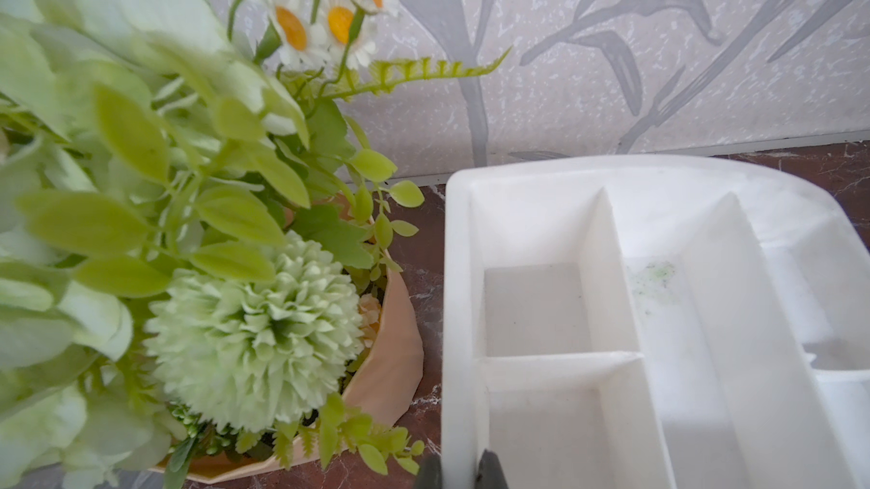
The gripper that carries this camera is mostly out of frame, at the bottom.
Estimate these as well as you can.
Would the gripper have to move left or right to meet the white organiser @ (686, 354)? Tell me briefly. Pretty sure it's right.
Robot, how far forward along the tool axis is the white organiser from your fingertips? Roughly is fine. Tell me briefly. Something like 58 mm.
